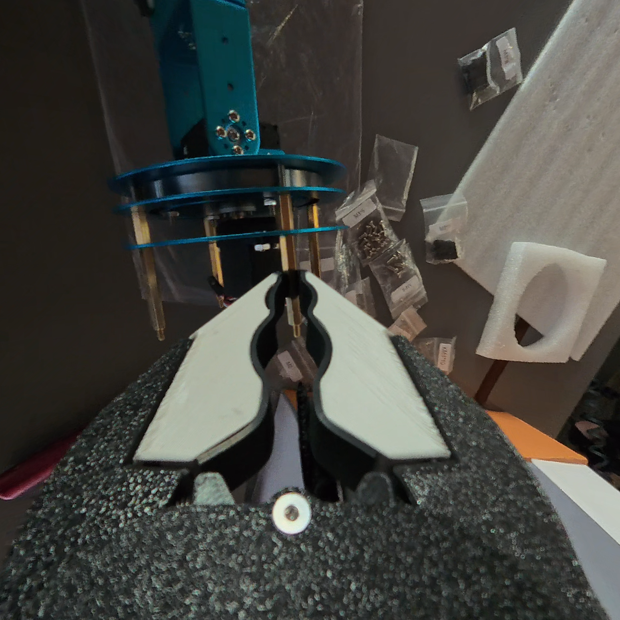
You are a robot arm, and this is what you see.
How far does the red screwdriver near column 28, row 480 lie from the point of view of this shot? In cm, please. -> 21.3 centimetres
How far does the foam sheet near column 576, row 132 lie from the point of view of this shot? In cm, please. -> 31.4 centimetres
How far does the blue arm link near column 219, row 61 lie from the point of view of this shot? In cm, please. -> 13.6 centimetres
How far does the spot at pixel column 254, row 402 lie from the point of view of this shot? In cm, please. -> 7.4 centimetres
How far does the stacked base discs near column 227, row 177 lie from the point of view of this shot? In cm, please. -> 11.9 centimetres
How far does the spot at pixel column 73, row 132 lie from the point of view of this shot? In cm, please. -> 18.8 centimetres
